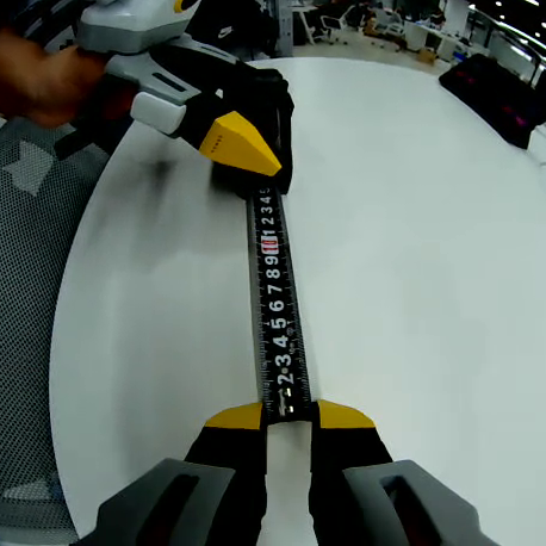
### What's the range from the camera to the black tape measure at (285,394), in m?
0.107 m.

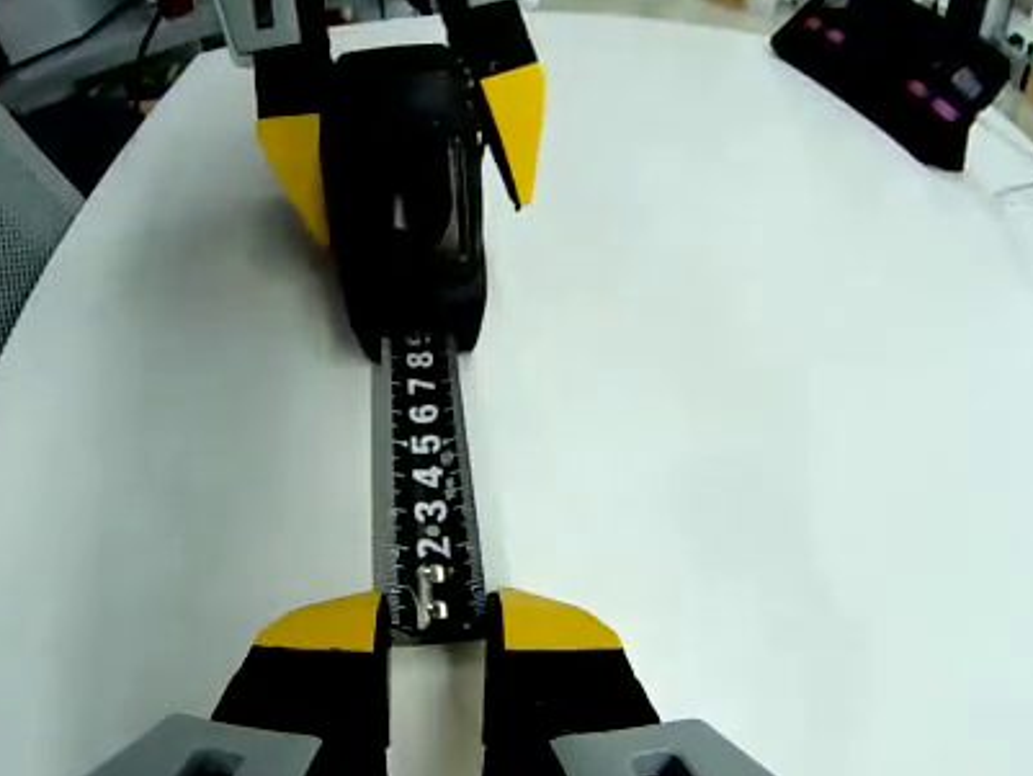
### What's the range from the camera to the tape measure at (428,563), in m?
0.122 m.

